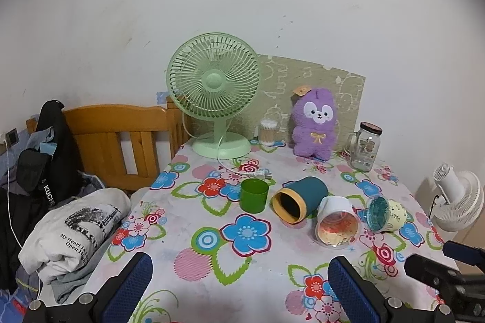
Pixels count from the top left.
Q1. How big is the green cup near x=253, y=188 along its longest side? I need it in centimeters. Roughly is fine.
A1. 7

Q2. What's the z-distance of the green fan near x=212, y=74 from the camera? I need it in centimeters. Roughly is fine.
A2. 40

Q3. What does the green cup near x=253, y=188 measure across? I need it in centimeters. Roughly is fine.
A3. 5

